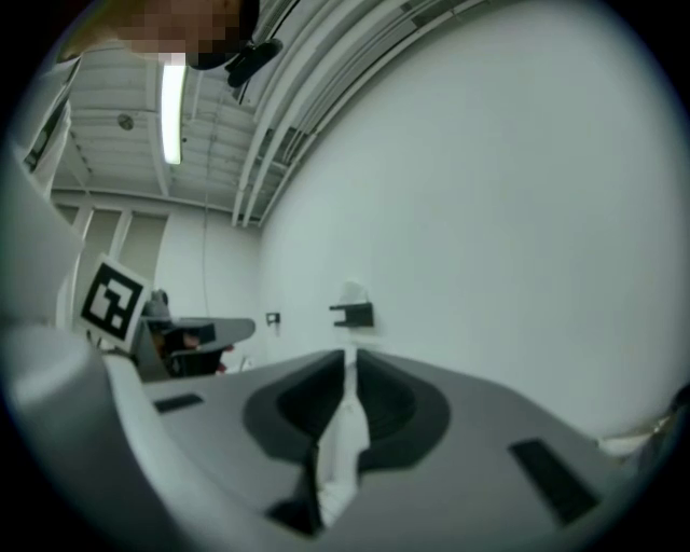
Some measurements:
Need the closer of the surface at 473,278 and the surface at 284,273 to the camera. surface at 473,278
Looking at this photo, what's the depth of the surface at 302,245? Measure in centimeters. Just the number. 116.0
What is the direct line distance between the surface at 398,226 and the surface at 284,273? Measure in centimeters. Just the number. 117.2
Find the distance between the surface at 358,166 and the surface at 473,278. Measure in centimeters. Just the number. 74.2
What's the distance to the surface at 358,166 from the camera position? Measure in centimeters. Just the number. 75.9
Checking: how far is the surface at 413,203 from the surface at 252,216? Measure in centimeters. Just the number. 276.2
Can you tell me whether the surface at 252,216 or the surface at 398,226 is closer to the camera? surface at 398,226
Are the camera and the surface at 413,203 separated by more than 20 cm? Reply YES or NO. YES
